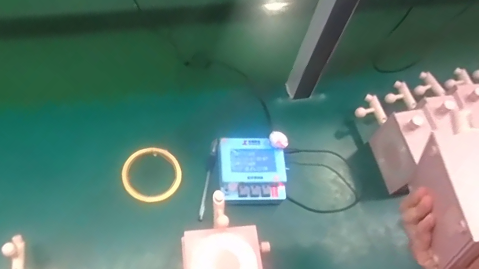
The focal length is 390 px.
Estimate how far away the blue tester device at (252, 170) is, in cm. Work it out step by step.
Opposite edges: (218, 170), (286, 170)
True size ≈ 11.0 cm
Size in the image = 286 - 218 = 68 px
Depth = focal length × true size / size in the image = 390 × 11.0 / 68 = 63.1 cm
